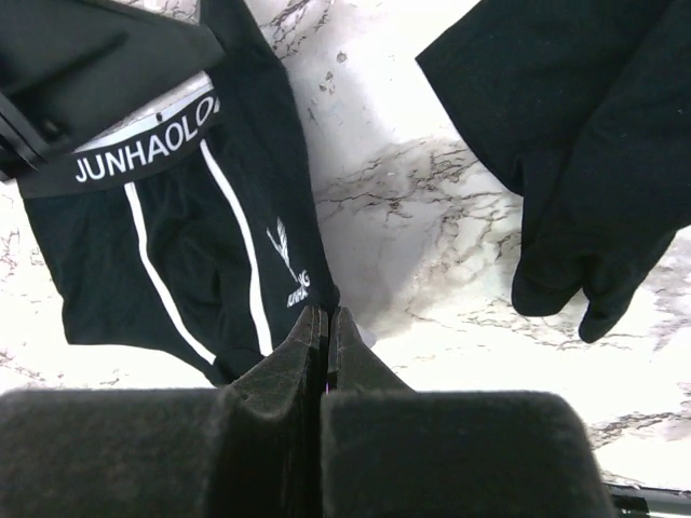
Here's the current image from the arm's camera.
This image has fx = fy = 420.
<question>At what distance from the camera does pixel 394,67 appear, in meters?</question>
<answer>about 0.224 meters</answer>
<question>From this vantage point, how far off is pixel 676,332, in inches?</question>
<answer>about 8.4 inches</answer>
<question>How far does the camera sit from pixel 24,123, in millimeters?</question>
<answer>about 144 millimeters</answer>
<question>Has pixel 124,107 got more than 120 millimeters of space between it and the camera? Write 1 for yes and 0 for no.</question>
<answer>1</answer>
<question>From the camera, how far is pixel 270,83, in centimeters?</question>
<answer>about 21.8 centimeters</answer>
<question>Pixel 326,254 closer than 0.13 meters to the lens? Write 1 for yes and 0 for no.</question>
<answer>0</answer>
